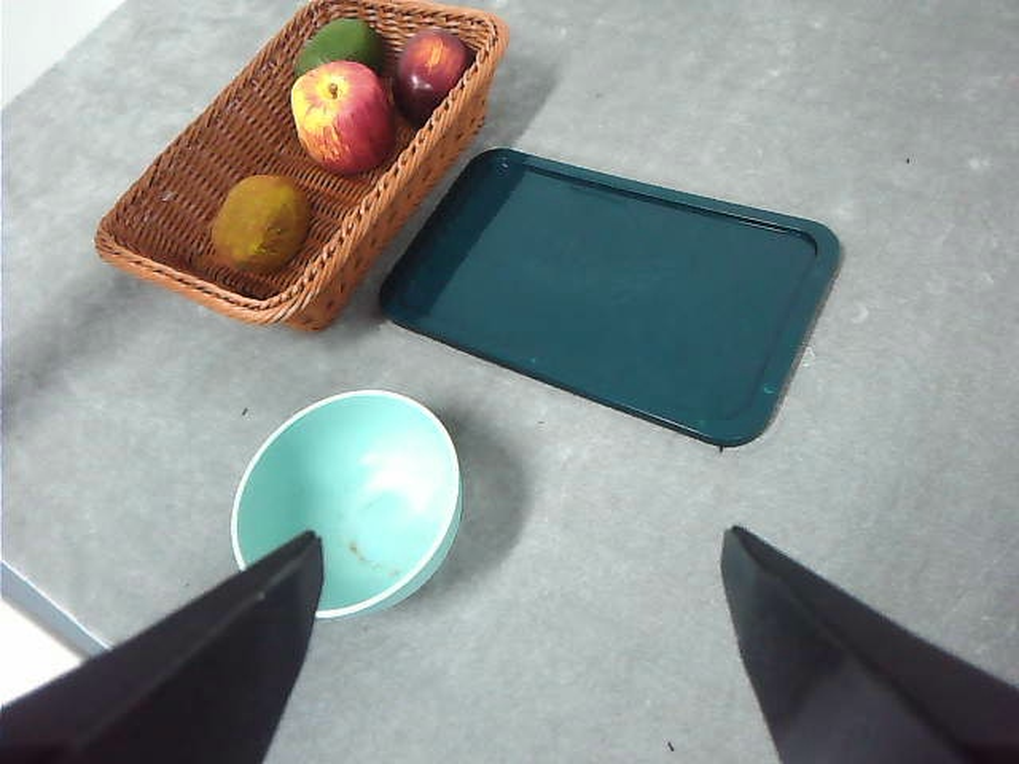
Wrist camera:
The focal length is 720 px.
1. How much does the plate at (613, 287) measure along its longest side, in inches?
10.6 in, roughly.
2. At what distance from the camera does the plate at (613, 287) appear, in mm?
About 457 mm.
